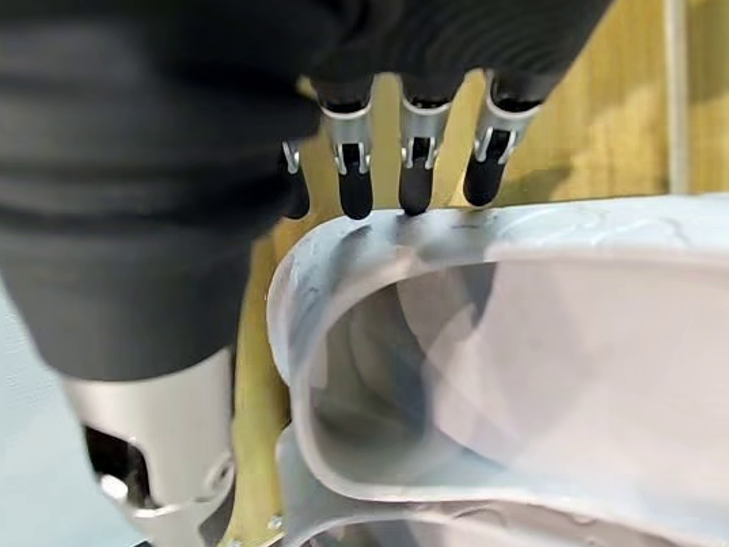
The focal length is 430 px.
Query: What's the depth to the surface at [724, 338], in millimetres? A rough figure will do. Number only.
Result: 119
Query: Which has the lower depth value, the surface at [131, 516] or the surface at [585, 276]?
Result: surface at [131, 516]
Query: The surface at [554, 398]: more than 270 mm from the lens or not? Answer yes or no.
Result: no
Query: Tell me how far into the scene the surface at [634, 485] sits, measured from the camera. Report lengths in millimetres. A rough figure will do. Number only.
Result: 126
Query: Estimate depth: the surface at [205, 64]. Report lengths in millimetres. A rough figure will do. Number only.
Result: 43
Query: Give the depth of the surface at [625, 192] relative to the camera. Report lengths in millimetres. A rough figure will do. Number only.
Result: 175
